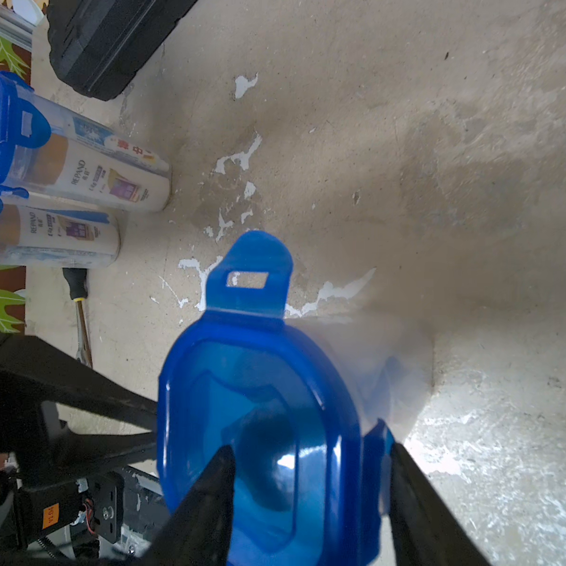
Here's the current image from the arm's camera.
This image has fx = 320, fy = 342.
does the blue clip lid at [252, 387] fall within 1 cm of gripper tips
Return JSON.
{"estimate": false}
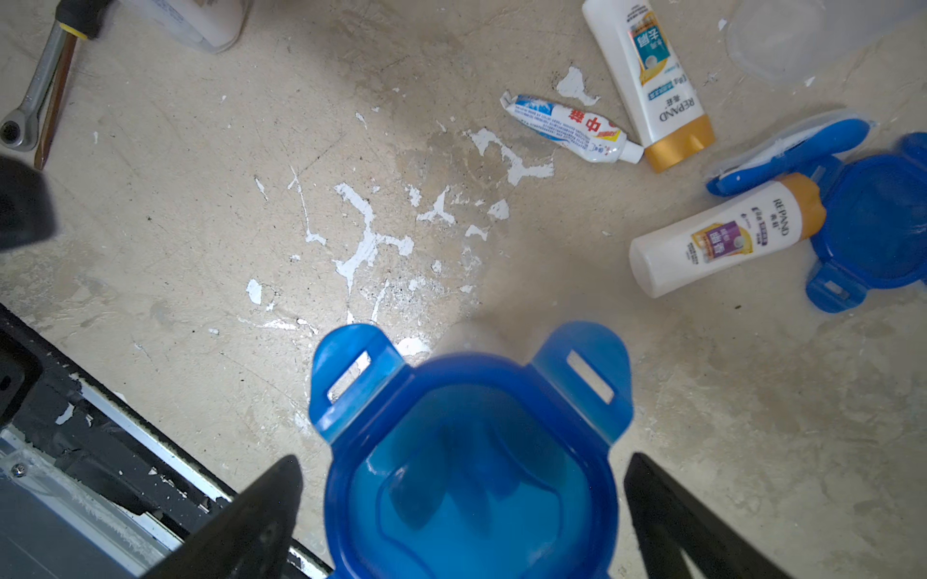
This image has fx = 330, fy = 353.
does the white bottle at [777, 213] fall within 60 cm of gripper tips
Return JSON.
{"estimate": true}
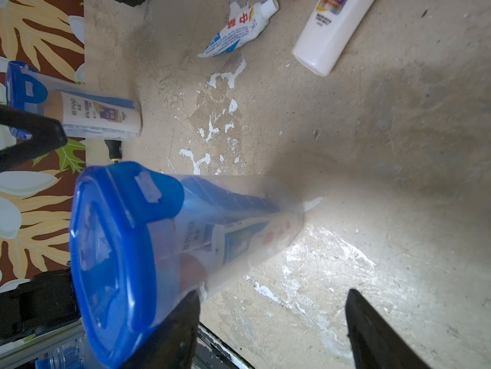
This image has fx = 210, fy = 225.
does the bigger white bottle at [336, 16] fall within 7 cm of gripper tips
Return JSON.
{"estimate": false}
